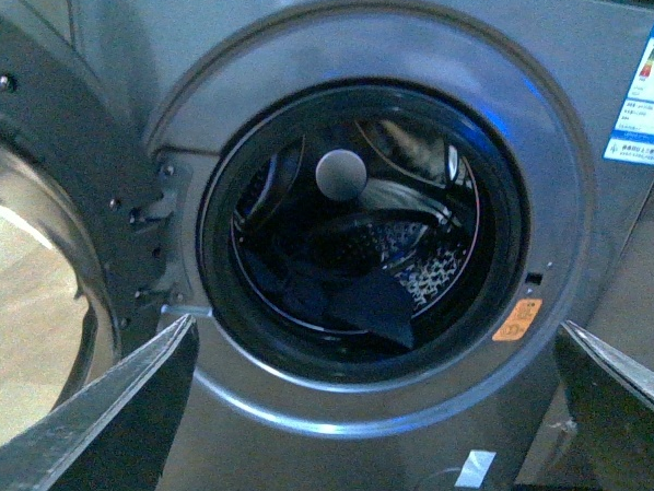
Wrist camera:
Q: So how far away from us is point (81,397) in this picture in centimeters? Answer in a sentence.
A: In this image, the depth of point (81,397) is roughly 7.2cm.
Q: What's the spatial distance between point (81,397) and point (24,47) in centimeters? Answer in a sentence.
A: Measured in 3D, the distance from point (81,397) to point (24,47) is 27.7cm.
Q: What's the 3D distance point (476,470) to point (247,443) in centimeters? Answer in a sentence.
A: The distance from point (476,470) to point (247,443) is 32.0cm.
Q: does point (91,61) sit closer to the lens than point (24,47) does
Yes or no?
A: no
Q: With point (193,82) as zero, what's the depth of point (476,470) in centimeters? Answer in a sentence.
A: The front-to-back separation from point (193,82) back to point (476,470) is 22.6cm.
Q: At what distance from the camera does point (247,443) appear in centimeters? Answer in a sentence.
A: The range from the camera to point (247,443) is 55.2cm.
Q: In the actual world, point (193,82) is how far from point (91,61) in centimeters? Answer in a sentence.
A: The segment joining point (193,82) and point (91,61) has a length of 8.6cm.
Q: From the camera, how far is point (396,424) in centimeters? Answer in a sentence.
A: The range from the camera to point (396,424) is 56.3cm.
